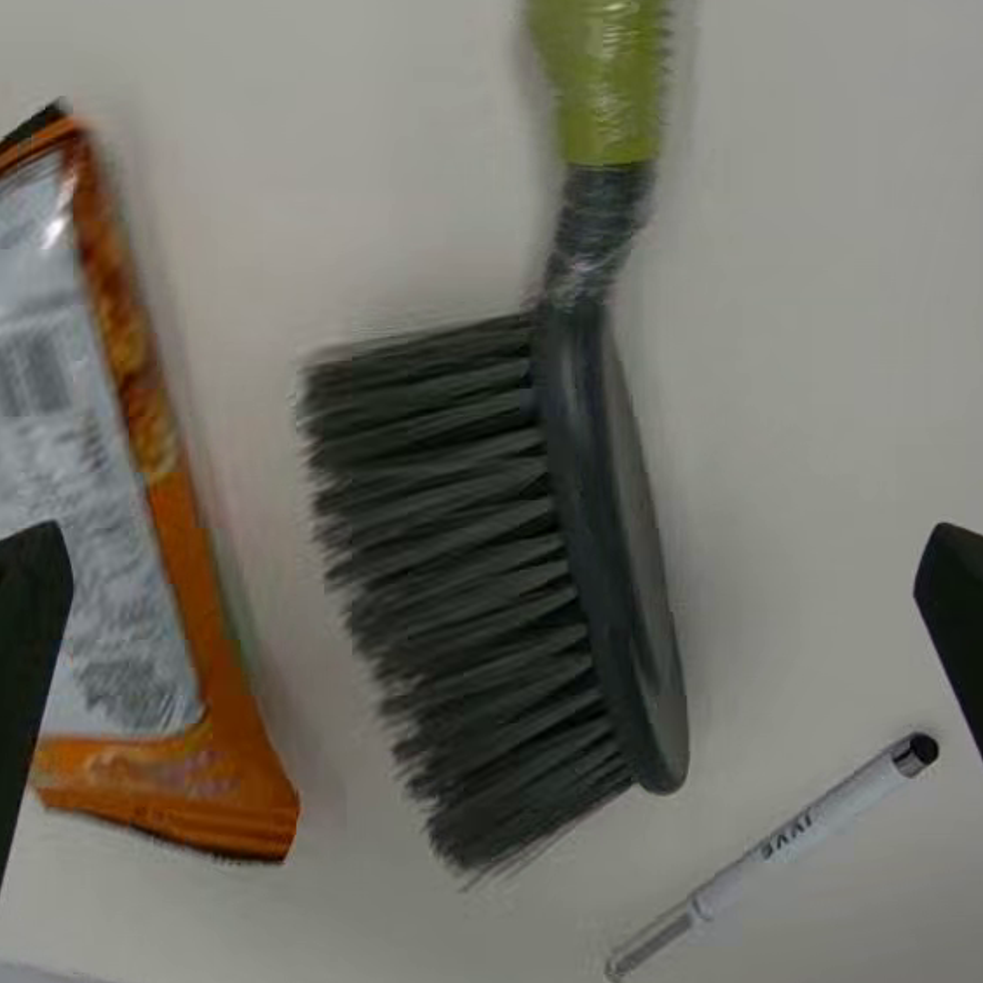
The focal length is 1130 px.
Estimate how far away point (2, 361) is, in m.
0.270
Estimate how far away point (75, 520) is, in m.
0.289
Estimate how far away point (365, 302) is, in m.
0.282
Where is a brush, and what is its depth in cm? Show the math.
Location: (466, 420)
Opposite edges: (302, 427), (633, 418)
Size in pixels = √((633 − 302)² + (427 − 418)²) = 331 px
Real size ≈ 7.6 cm
Depth = focal length × real size ÷ size in pixels = 1130 × 7.6 ÷ 331 = 25.9 cm
